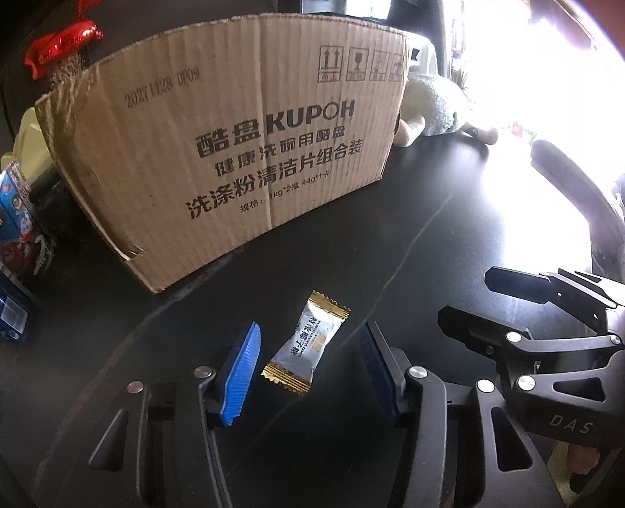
I'd like to know the distance between the spot at pixel column 429, row 251 and the spot at pixel column 399, row 136. Give it in centimetres.
About 17 cm
Give an estimate of the distance between the spot at pixel column 320, row 372 and the spot at pixel column 269, row 427. Give it in centimetres.
About 4 cm
Of the two, the spot at pixel column 399, row 136 and the spot at pixel column 333, row 406, which one is farther back?
The spot at pixel column 399, row 136
Which of the two, the spot at pixel column 320, row 372 or the spot at pixel column 475, row 226, is further from the camera?
The spot at pixel column 475, row 226
Between the spot at pixel column 168, row 192 and the spot at pixel column 429, row 251, how much farther out is the latter, in centimetres?
About 7 cm
Give me the depth of the spot at pixel column 269, row 427. Give it in centimetres.
About 11 cm
Now find how far the spot at pixel column 168, row 192 is from the spot at pixel column 333, row 406. Give it in centimetres.
About 14 cm
